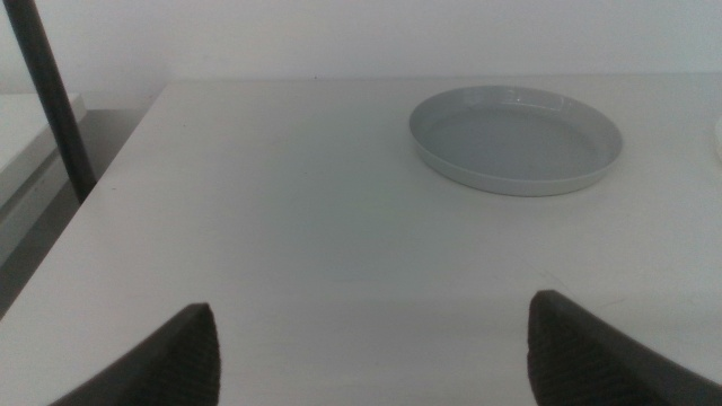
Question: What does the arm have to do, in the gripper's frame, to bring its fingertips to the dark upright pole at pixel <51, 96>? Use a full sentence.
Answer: To bring the fingertips to the dark upright pole at pixel <51, 96>, the gripper must move 243 mm to the left, 1 mm up and 303 mm forward.

